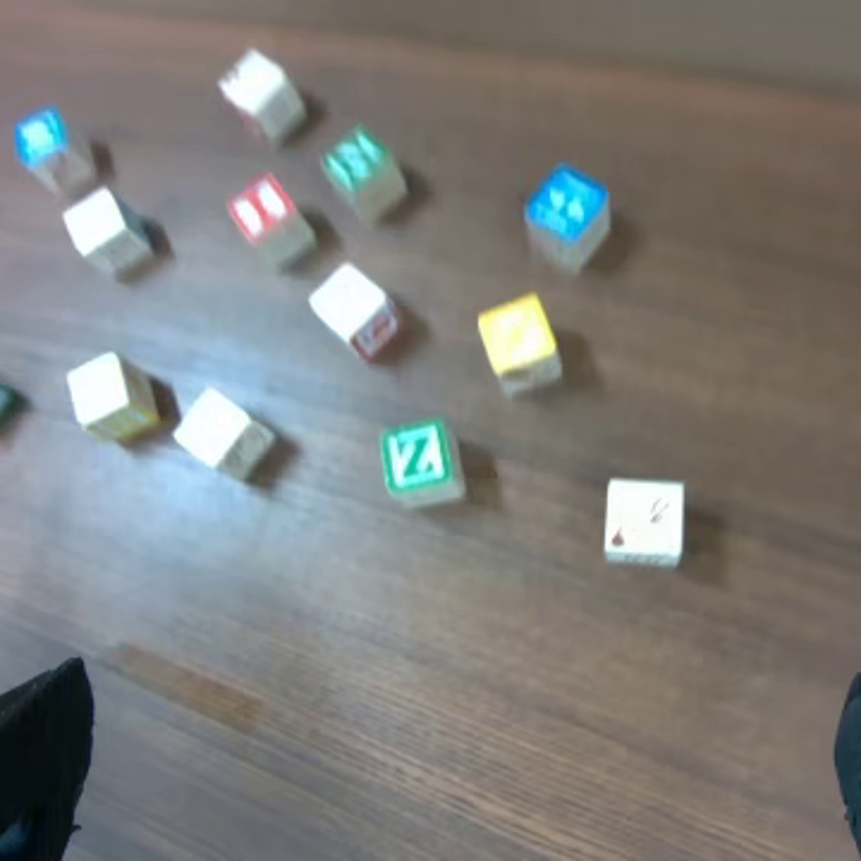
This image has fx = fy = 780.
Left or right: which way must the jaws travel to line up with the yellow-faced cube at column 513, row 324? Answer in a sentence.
In this image, the yellow-faced cube at column 513, row 324 sits on the gripper's right.
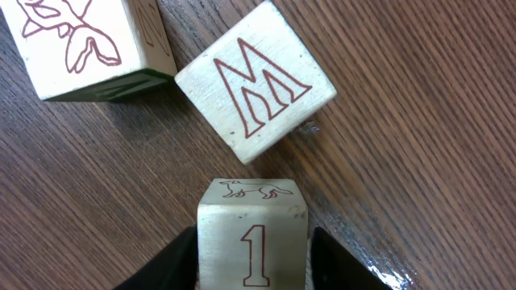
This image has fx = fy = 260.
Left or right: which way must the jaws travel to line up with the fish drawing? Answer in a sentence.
In this image, the fish drawing sits on the gripper's left.
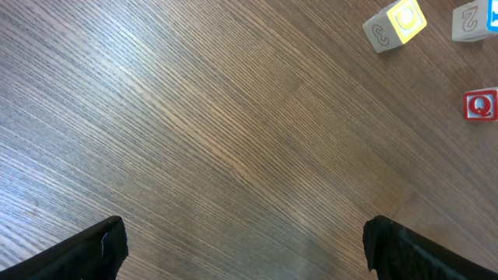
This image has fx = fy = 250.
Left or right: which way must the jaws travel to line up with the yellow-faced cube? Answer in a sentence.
In this image, the yellow-faced cube sits on the gripper's right.
